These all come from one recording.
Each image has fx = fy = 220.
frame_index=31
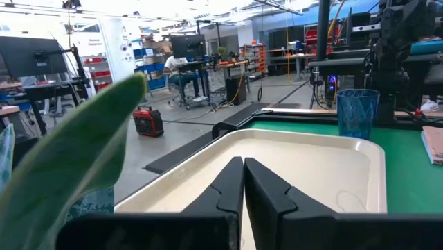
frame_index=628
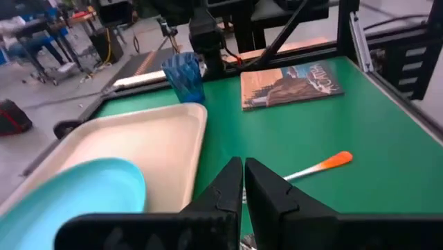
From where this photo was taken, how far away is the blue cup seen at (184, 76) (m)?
0.521 metres
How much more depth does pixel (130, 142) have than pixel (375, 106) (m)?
0.085 metres
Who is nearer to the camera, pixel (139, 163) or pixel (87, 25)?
pixel (139, 163)
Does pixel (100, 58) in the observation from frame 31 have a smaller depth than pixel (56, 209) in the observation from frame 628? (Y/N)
N
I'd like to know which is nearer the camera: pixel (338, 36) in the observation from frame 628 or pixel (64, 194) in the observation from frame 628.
pixel (64, 194) in the observation from frame 628
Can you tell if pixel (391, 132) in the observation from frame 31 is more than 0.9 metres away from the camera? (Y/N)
N
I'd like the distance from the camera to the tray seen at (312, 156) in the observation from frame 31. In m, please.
0.482 metres
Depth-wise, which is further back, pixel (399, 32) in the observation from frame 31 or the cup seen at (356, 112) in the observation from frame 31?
the cup seen at (356, 112) in the observation from frame 31
